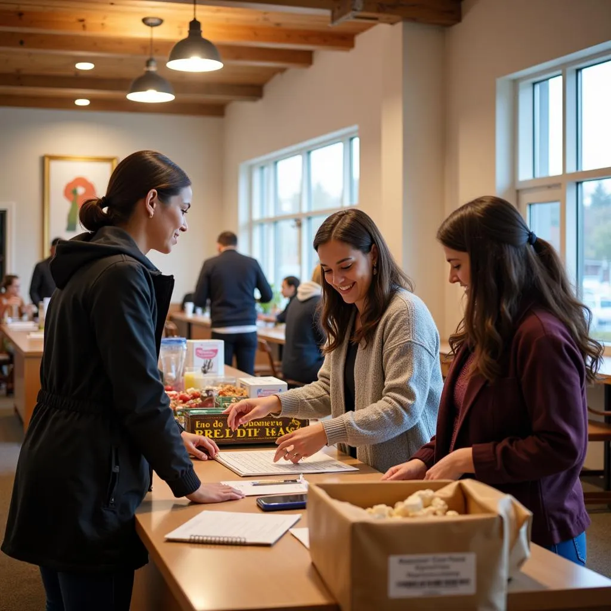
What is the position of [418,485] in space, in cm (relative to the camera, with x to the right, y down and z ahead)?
(20, 32, 145)

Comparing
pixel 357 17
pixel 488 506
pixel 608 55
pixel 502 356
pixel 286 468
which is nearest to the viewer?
pixel 488 506

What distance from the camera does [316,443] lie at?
2.12 meters

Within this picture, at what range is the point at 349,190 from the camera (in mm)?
8484

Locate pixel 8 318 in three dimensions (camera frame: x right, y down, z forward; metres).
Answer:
(-3.05, 0.13, 8.35)

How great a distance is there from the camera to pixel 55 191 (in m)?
11.2

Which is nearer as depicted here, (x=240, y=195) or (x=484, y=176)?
(x=484, y=176)

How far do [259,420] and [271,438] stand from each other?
73 millimetres

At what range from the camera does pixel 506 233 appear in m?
1.71

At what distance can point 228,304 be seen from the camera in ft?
24.4

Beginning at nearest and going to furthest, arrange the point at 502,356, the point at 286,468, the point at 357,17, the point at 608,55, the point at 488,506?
the point at 488,506 < the point at 502,356 < the point at 286,468 < the point at 608,55 < the point at 357,17

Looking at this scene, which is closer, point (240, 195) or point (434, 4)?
point (434, 4)

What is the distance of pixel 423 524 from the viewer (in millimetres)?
1175

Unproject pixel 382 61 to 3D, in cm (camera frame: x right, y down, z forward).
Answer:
(65, -204, 680)

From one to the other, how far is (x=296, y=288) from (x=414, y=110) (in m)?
2.12

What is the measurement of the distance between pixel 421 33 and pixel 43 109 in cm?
654

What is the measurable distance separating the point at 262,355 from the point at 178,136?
14.2ft

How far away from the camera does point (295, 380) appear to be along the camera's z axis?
5.86 metres

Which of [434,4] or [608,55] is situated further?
[434,4]

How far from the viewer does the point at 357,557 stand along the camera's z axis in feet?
3.88

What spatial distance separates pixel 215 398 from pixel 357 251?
95 cm

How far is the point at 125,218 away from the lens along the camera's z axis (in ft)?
6.12

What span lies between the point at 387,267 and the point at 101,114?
32.4ft
